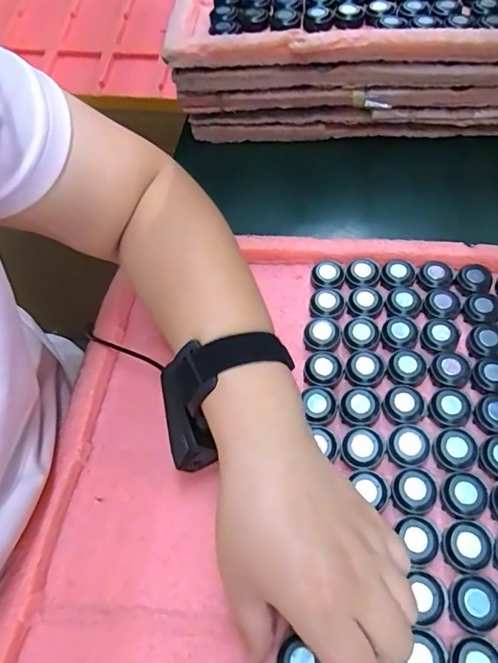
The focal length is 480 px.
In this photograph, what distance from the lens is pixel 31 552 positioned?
0.32m

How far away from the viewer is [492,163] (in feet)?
1.67

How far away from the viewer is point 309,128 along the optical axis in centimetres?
52.3

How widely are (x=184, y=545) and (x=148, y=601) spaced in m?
0.04

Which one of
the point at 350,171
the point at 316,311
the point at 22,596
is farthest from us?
the point at 350,171

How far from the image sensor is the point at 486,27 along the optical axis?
414mm

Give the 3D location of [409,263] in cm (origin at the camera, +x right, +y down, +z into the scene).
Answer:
(14.1, -5.9, 39.9)

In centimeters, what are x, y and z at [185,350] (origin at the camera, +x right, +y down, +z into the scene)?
(-3.5, 1.1, 28.1)

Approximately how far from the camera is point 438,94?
0.46 meters

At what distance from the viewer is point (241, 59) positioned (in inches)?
17.80

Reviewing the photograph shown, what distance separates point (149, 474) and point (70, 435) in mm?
65

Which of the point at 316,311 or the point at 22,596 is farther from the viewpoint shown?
the point at 316,311

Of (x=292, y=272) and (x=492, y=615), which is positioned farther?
(x=292, y=272)

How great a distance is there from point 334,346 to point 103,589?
226 millimetres

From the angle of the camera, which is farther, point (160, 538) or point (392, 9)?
point (392, 9)

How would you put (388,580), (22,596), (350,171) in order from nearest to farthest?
(388,580) < (22,596) < (350,171)

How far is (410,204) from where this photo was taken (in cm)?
54.2

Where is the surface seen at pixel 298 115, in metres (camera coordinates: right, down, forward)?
(0.056, -0.235, 0.507)

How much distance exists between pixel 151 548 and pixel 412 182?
0.46m

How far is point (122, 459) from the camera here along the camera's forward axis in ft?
1.15

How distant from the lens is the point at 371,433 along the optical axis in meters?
0.33

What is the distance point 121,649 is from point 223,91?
478 millimetres

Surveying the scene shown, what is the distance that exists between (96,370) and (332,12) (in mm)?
406
